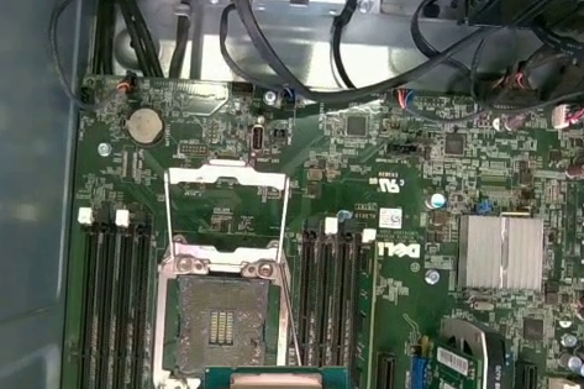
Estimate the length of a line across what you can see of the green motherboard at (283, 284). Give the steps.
Real size ≈ 29.6 cm
Endpoints: (69, 272), (575, 302)
Apparent size = √((575 − 69)² + (302 − 272)²) = 507 px
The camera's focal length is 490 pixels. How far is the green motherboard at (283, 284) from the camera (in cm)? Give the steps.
Distance = focal length × real size ÷ apparent size = 490 × 29.6 ÷ 507 = 28.6 cm
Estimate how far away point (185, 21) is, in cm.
30.2
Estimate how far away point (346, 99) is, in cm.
28.1
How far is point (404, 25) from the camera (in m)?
0.302
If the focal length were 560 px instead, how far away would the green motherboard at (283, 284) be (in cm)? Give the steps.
Distance = focal length × real size ÷ apparent size = 560 × 29.6 ÷ 507 = 32.7 cm
